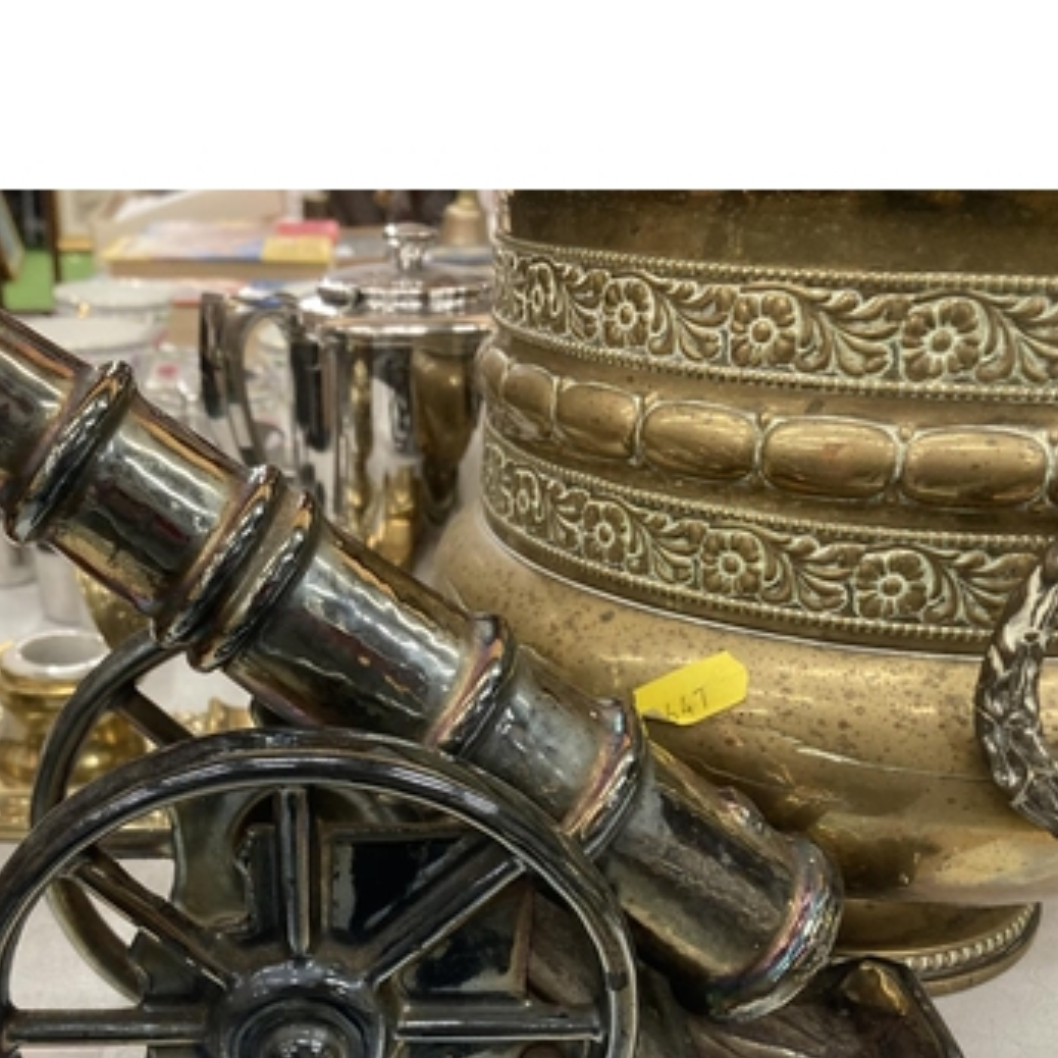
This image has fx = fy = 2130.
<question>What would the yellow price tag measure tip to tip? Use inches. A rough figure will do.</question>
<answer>1 inch</answer>
